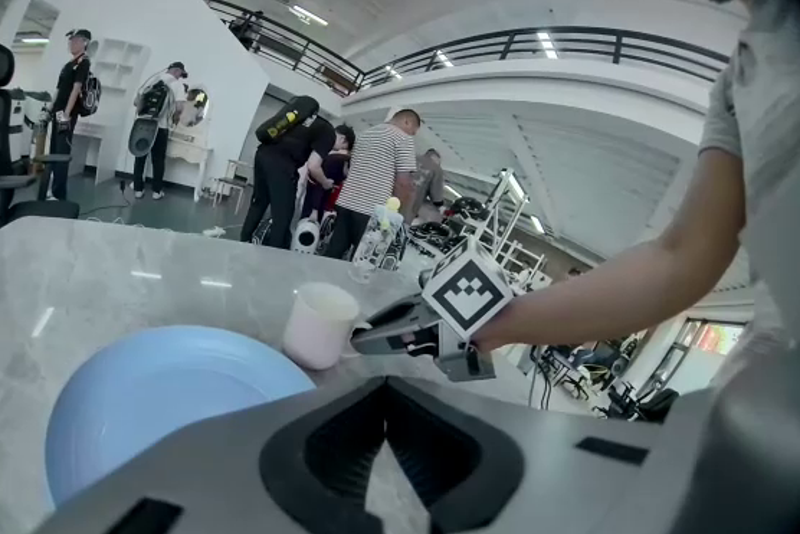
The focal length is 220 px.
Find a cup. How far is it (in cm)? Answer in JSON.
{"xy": [325, 313], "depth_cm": 24.3}
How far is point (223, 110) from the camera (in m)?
2.274
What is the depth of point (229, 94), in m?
2.210
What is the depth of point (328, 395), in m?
0.082
